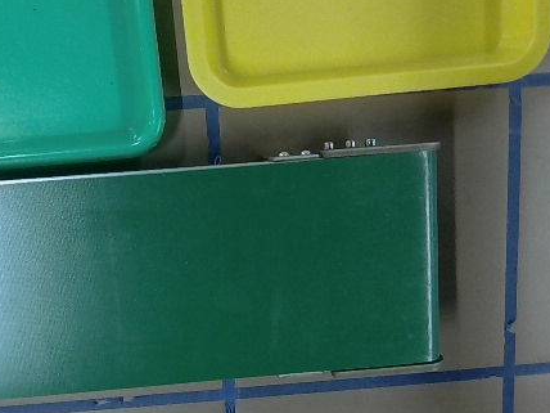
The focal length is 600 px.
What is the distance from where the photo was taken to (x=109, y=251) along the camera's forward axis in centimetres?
39.1

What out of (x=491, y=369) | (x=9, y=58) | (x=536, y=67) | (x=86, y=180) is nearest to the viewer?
(x=86, y=180)

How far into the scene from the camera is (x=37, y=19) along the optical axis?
43.2 centimetres

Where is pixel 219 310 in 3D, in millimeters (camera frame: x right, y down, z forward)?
(-38, 71, 405)

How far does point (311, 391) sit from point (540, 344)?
197 mm

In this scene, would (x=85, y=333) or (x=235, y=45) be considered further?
(x=235, y=45)

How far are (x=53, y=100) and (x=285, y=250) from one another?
207mm

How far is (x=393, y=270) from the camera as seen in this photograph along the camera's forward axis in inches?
16.37

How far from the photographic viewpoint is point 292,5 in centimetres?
45.3

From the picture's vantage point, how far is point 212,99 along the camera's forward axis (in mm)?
427

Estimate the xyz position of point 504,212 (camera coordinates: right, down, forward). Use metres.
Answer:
(0.183, 0.006, 0.495)

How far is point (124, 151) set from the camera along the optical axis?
42.7 centimetres

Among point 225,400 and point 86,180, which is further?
point 225,400

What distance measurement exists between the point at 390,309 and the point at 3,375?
271mm

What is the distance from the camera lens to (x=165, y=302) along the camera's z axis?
1.311 feet

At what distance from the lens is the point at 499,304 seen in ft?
1.657

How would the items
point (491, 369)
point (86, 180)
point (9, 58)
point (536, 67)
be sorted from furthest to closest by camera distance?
1. point (491, 369)
2. point (536, 67)
3. point (9, 58)
4. point (86, 180)

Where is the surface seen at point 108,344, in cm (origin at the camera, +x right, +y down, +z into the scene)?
(-11.4, 9.4, 39.9)

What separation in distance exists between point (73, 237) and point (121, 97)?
0.119m

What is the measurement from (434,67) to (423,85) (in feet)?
0.054

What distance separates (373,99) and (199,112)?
0.133 metres

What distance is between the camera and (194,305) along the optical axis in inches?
15.83
